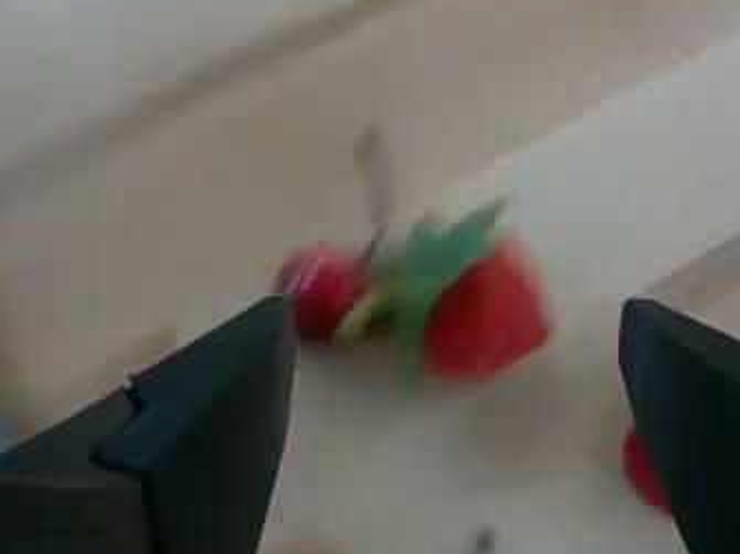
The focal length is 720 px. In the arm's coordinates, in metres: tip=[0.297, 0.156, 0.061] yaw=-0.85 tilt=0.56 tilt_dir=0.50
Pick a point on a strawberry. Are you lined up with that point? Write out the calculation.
Strawberry: at (480, 312)
Going straight down, the gripper lands at: (423, 331)
Error right in the picture ≈ 0.011 m
Error up in the picture ≈ 0.004 m
Picture right, in the arm's axes = (cos(yaw), sin(yaw)) = (cos(-0.85), sin(-0.85)) = (0.660, -0.751)
Picture up, in the arm's axes = (-sin(yaw), cos(yaw)) = (0.751, 0.660)
Move = error right × picture right + error up × picture up = 0.011 × (0.660, -0.751) + 0.004 × (0.751, 0.660) = (0.010, -0.006) m
Target = tip + move = (0.297, 0.156) + (0.010, -0.006) = (0.307, 0.150) m
Length of the move = √(0.010² + (-0.006)²) = 0.012 m
Lined up (within 0.02 m)? 0.012 < 0.02, so yes
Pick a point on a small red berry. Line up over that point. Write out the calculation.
Small red berry: at (316, 285)
Going straight down, the gripper lands at: (423, 331)
Error right in the picture ≈ -0.021 m
Error up in the picture ≈ 0.009 m
Picture right, in the arm's axes = (cos(yaw), sin(yaw)) = (cos(-0.85), sin(-0.85)) = (0.660, -0.751)
Picture up, in the arm's axes = (-sin(yaw), cos(yaw)) = (0.751, 0.660)
Move = error right × picture right + error up × picture up = -0.021 × (0.660, -0.751) + 0.009 × (0.751, 0.660) = (-0.007, 0.022) m
Target = tip + move = (0.297, 0.156) + (-0.007, 0.022) = (0.290, 0.178) m
Length of the move = √((-0.007)² + 0.022²) = 0.023 m
Lined up already (within 0.02 m)? 0.023 ≥ 0.02, so no
